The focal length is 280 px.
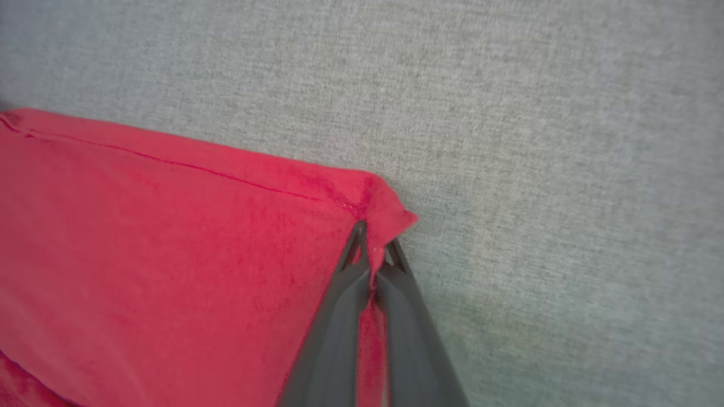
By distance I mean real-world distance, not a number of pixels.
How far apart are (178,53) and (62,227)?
10.3cm

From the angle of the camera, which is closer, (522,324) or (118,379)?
(522,324)

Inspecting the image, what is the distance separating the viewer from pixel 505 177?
95mm

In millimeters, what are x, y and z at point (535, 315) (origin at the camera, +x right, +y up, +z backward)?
(59, -38, -93)

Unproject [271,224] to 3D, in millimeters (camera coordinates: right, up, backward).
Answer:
(-36, -9, -110)

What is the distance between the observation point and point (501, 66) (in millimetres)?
95

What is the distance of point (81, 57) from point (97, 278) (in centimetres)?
11.3

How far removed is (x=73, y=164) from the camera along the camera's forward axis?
0.129 meters

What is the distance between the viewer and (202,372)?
11.7 cm

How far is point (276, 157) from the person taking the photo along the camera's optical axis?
0.359 feet

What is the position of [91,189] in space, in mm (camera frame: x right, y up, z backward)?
(-127, 6, -126)

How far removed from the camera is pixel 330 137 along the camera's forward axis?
106 millimetres

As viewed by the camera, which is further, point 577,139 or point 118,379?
point 118,379

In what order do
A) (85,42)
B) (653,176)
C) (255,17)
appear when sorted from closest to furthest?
(653,176), (255,17), (85,42)

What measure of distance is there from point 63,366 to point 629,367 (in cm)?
24.9

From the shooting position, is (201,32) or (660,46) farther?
(201,32)

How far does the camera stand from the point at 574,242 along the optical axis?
3.55 inches

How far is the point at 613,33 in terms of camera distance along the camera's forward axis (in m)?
0.089

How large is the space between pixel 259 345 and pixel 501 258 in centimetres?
9.9

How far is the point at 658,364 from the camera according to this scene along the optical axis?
0.280 feet

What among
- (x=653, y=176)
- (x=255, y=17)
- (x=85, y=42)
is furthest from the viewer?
(x=85, y=42)

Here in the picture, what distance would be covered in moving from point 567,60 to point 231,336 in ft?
0.536

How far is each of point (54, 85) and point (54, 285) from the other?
0.347 feet
